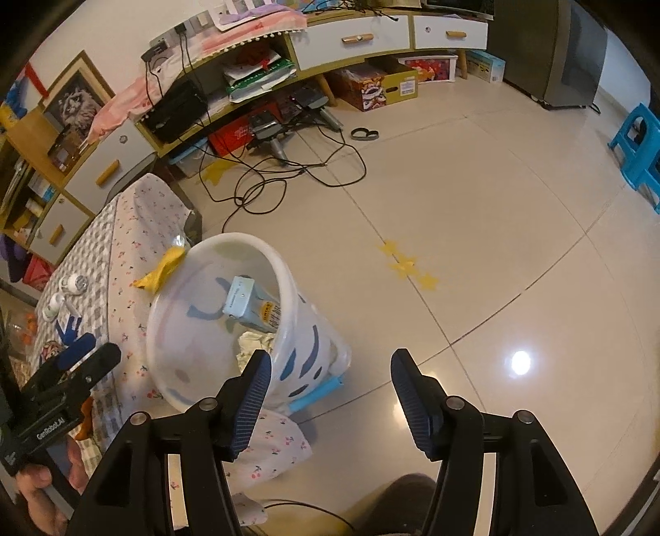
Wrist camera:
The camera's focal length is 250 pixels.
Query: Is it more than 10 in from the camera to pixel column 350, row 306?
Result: Yep
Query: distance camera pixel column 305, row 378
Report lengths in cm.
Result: 26.9 cm
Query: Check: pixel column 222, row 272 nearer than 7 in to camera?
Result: Nope
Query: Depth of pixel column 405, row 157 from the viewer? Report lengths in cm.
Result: 64.4 cm
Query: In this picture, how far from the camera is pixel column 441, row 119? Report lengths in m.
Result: 0.694 m
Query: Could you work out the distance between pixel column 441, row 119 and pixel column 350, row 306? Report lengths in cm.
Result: 75.6 cm
